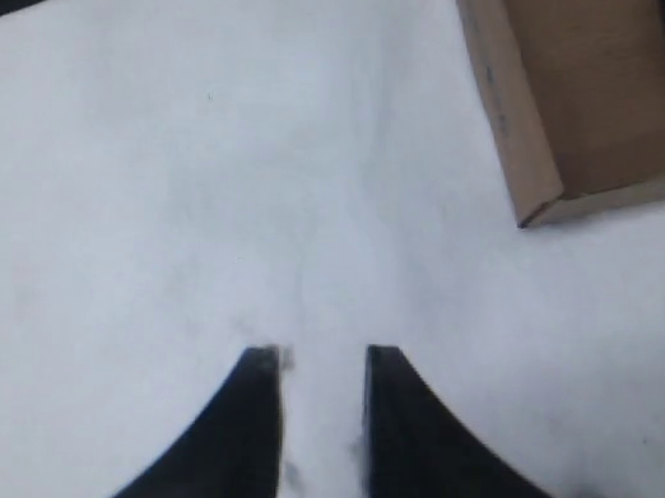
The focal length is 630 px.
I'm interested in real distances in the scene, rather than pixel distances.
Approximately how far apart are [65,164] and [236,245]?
0.331ft

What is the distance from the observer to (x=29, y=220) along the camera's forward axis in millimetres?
311

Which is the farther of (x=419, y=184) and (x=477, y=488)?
(x=419, y=184)

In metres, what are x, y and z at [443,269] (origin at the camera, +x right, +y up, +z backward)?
(0.050, -0.009, -0.285)

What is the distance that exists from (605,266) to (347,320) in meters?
0.115

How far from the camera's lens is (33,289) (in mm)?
302

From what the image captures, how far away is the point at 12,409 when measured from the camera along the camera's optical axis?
0.289 m

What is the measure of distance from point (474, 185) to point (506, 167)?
19 millimetres

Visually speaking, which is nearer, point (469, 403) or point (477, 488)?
point (477, 488)

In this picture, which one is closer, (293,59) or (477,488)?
(477,488)

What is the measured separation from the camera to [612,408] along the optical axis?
0.878 ft

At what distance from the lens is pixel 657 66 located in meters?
0.290

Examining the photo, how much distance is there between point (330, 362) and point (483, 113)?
0.138 meters

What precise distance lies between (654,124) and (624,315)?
0.285ft

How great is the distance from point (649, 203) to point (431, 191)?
0.309ft

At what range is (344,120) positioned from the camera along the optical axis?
31.0 cm

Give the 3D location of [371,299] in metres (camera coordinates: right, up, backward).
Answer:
(0.017, -0.023, -0.285)

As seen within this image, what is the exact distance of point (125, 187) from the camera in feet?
1.021

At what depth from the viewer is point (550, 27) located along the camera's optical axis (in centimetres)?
30.0

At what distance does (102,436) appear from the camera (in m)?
0.282

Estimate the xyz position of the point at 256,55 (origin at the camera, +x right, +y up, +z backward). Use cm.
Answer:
(-4.0, 10.1, -32.4)
